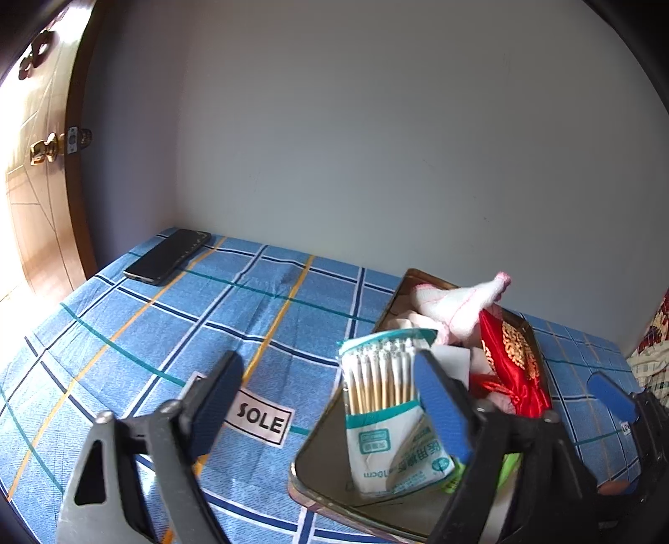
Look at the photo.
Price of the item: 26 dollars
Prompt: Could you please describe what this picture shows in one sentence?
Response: A black phone and a tray holding a pack of cotton swabs, a red satin pouch and other small items rest on a blue checked cloth, with dark gripper parts in the foreground.

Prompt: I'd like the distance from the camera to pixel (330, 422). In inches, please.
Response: 5.4 in.

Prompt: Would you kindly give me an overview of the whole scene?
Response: The view shows a surface covered with a blue plaid cloth, set against a plain pale wall with an open wooden door on the left. A black phone lies towards the back, and a tray on the right holds a cotton swab pack, a red pouch with gold decoration and some white and pink fabric. Dark gripper parts, one with a blue pad, reach in from the bottom of the view.

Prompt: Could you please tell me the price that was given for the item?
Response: 26 dollars

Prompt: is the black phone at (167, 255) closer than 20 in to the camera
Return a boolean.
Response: True

